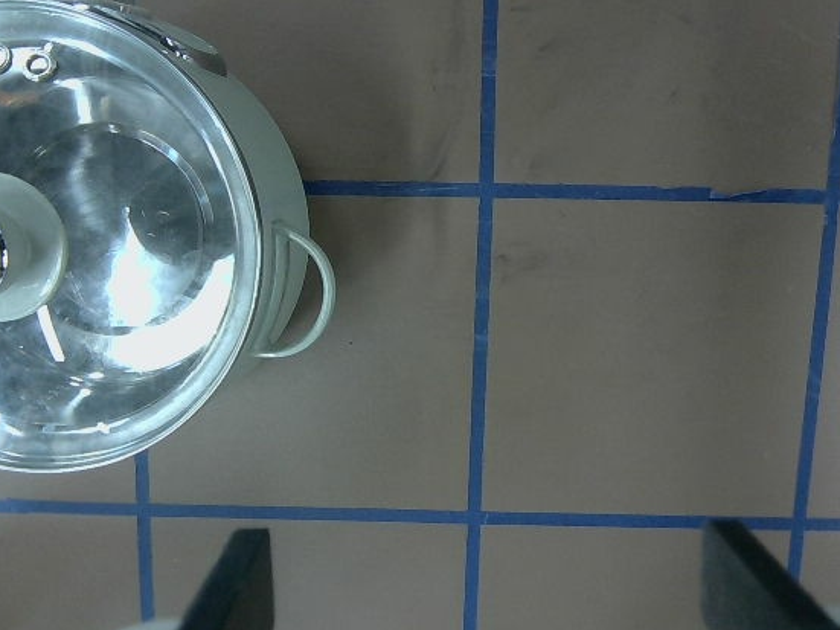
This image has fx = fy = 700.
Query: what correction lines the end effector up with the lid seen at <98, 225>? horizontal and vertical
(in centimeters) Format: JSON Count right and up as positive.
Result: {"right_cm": -19.5, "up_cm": 6.6}
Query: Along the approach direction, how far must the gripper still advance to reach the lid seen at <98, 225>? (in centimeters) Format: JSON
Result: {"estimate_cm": 23.6}
